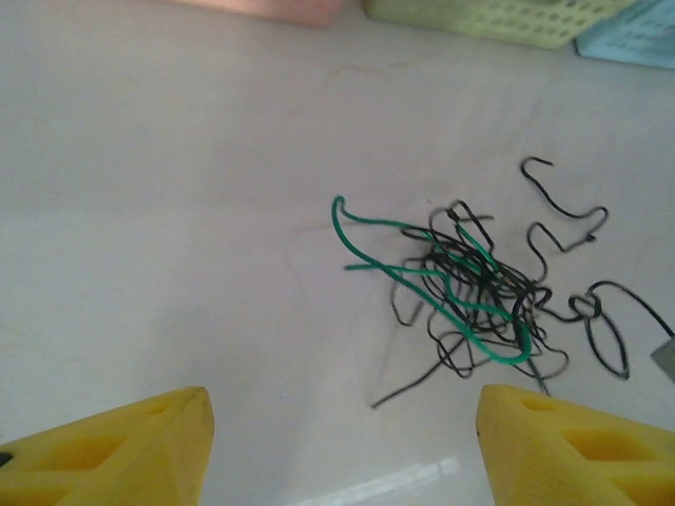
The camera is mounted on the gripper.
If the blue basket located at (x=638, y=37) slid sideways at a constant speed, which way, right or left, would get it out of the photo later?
left
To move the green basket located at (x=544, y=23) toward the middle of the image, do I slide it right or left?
left
